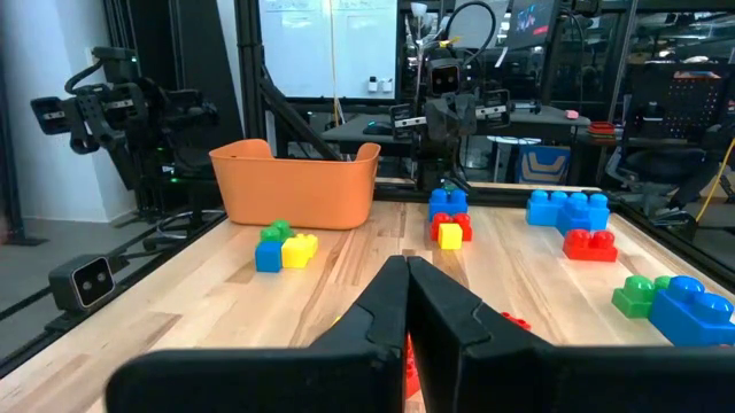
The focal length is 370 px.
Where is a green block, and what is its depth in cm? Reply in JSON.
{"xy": [634, 296], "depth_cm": 40.2}
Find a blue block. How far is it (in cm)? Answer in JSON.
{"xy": [269, 263], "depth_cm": 48.0}
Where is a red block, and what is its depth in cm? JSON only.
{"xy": [586, 247], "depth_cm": 52.7}
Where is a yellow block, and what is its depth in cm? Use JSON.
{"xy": [450, 230], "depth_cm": 55.9}
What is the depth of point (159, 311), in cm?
39.8
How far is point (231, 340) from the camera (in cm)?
35.9
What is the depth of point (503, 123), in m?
0.57
